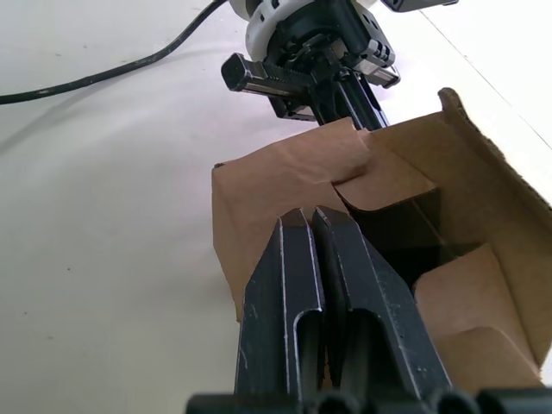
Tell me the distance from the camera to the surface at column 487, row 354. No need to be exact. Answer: 3 inches
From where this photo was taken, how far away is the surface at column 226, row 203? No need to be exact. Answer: 5 inches
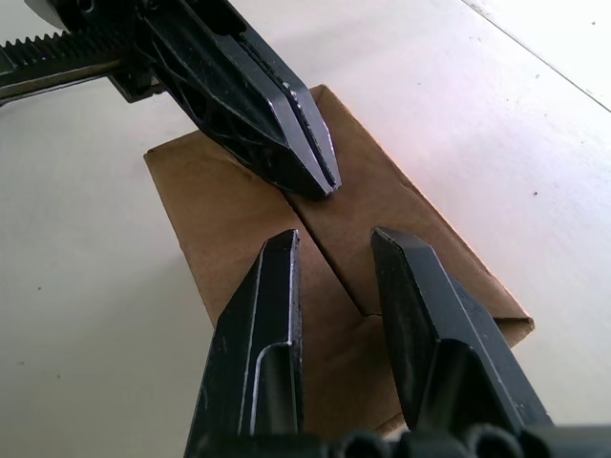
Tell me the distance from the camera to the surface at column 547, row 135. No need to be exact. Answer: 8 inches
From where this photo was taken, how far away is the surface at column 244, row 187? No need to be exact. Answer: 5 inches
